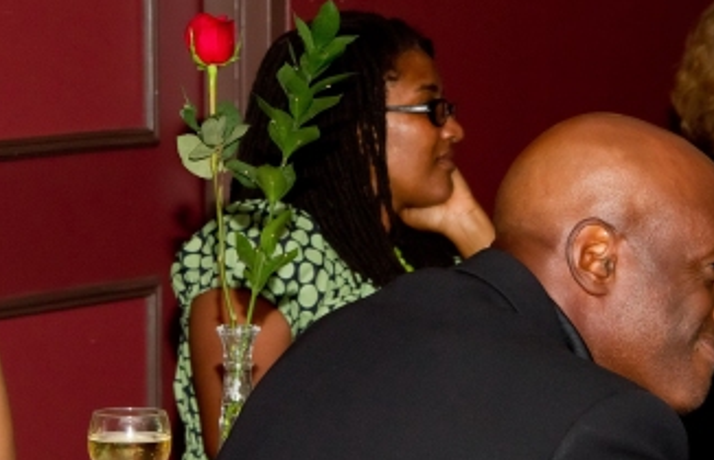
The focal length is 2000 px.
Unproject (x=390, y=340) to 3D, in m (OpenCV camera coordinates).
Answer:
(0.03, 0.10, 1.77)

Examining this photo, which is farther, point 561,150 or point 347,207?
point 347,207

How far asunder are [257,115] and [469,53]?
1833mm

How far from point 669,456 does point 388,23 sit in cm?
186

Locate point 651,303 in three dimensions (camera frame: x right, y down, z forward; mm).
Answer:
(271, 67, 1837)

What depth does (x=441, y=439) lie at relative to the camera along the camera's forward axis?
1664 millimetres

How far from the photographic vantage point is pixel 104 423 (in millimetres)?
2488

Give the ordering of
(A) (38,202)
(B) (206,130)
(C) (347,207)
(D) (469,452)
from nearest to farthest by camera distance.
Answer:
(D) (469,452) → (B) (206,130) → (C) (347,207) → (A) (38,202)

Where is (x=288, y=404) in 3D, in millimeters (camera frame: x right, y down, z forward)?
(-61, 155, 1779)

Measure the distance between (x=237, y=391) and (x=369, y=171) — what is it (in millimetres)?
897

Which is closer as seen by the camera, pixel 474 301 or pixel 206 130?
pixel 474 301

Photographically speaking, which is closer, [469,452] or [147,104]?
[469,452]

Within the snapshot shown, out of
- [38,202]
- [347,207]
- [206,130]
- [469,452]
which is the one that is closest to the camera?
[469,452]

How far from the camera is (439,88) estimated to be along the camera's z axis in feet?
11.3

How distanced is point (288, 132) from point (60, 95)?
68.1 inches

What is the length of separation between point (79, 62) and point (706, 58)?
1332mm

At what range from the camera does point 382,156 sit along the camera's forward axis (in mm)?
3361

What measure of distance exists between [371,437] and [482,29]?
3539 millimetres

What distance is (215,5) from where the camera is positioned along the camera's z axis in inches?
179

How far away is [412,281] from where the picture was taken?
1.87 meters

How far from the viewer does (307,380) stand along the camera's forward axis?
5.86ft

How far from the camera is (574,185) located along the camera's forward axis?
1.88 meters

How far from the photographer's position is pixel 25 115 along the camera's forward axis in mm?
4147
